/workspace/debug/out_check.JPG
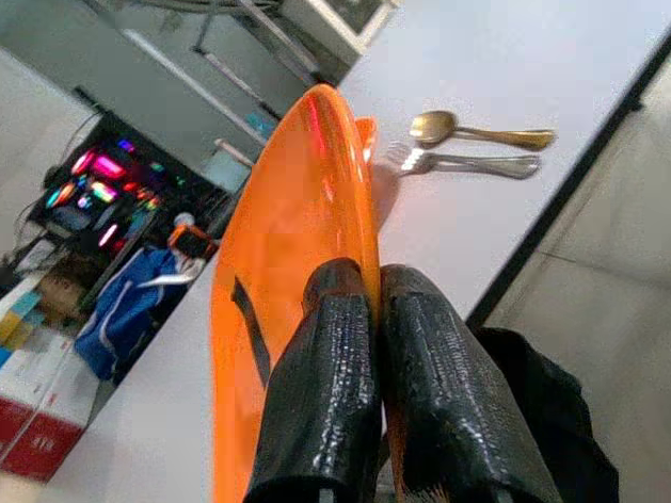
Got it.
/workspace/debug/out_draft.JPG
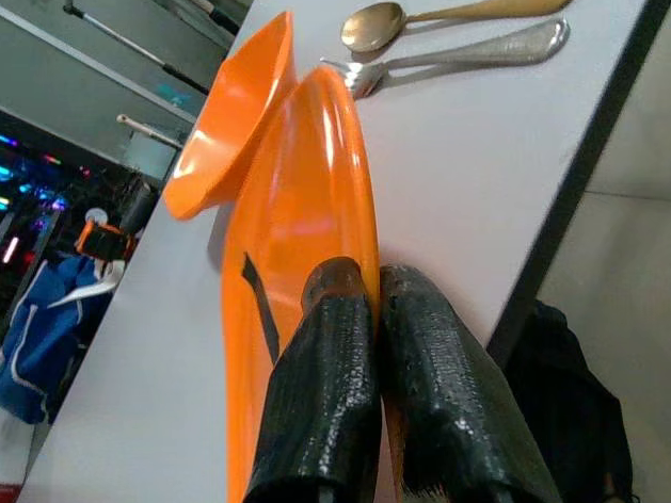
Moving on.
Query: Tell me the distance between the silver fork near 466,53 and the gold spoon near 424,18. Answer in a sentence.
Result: The silver fork near 466,53 and the gold spoon near 424,18 are 58 mm apart.
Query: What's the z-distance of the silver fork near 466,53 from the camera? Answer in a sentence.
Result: The range from the camera to the silver fork near 466,53 is 198 mm.
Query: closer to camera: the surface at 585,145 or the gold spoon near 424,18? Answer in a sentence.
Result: Looking at the surface at 585,145 and the gold spoon near 424,18, what sits nearer the lens is the surface at 585,145.
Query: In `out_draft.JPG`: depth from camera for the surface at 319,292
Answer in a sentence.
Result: The z-distance from the camera to the surface at 319,292 is 77 mm.
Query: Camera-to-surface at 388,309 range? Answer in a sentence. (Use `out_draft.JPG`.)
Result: Measured from the camera, the surface at 388,309 is 75 mm away.
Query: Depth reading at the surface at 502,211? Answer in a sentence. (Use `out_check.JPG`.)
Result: From where the picture was taken, the surface at 502,211 is about 291 mm away.
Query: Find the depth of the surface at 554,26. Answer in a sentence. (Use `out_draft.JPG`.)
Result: In camera coordinates, the surface at 554,26 has a depth of 168 mm.
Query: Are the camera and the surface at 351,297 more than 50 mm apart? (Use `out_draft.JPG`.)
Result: Yep
